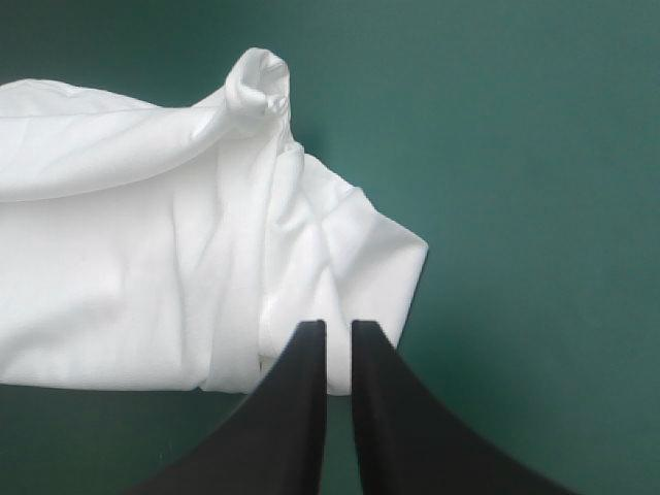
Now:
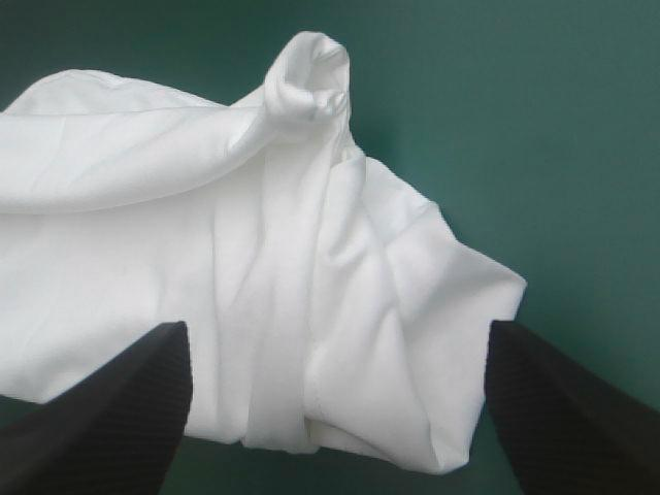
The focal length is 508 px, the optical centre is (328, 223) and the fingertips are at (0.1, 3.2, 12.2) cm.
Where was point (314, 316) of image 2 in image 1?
[266, 273]
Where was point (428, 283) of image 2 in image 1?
[355, 245]
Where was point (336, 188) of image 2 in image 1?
[281, 172]
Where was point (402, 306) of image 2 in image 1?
[335, 266]
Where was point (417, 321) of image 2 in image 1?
[346, 277]
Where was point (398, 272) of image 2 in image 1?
[331, 239]
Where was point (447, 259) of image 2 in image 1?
[369, 226]
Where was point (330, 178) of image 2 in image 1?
[276, 165]
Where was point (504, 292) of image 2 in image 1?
[412, 253]
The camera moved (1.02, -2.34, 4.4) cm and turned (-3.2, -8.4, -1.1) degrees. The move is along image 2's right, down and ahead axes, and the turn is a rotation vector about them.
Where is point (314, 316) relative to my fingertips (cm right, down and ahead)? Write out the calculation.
Match in image 1: (266, 273)
Lens distortion: small
With the camera's turn undone = (266, 273) rotated by (3.2, 8.4, 1.1) degrees = (340, 244)
Parallax in y = 244 - 316 = -72 px
Pixels from centre = 244 - 223 = 21 px
Depth = (focal length * move down - pixels from centre * move ahead) / parallax = (508 * (-2.34) - 21 * 4.4) / (-72) = (-1188.72 - 92.4) / (-72) = -1281.12 / (-72) = 17.8 cm
Right of the camera = (x - centre x) * depth / focal length = (314 - 328) * 17.8 / 508 = -0.5 cm
Down from the camera = (y - centre y) * depth / focal length = (316 - 223) * 17.8 / 508 = 3.3 cm
From the fingertips = (right, down, depth) - fingertips = (-0.5, 3.3, 17.8) - (0.1, 3.2, 12.2) = (-0.6, 0.1, 5.6) cm
Would the fingertips close on that exact spot? no
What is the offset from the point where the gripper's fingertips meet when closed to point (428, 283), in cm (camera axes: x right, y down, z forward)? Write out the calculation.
Match in image 1: (355, 245)
Lens distortion: small
With the camera's turn undone = (355, 245) rotated by (3.2, 8.4, 1.1) degrees = (431, 218)
Parallax in y = 218 - 283 = -65 px
Pixels from centre = 218 - 223 = -5 px
Depth = (focal length * move down - pixels from centre * move ahead) / parallax = (508 * (-2.34) - (-5) * 4.4) / (-65) = (-1188.72 - (-22)) / (-65) = -1166.72 / (-65) = 17.9 cm
Right of the camera = (x - centre x) * depth / focal length = (428 - 328) * 17.9 / 508 = 3.5 cm
Down from the camera = (y - centre y) * depth / focal length = (283 - 223) * 17.9 / 508 = 2.1 cm
From the fingertips = (right, down, depth) - fingertips = (3.5, 2.1, 17.9) - (0.1, 3.2, 12.2) = (3.4, -1.1, 5.7) cm
Would the fingertips close on that exact spot? no
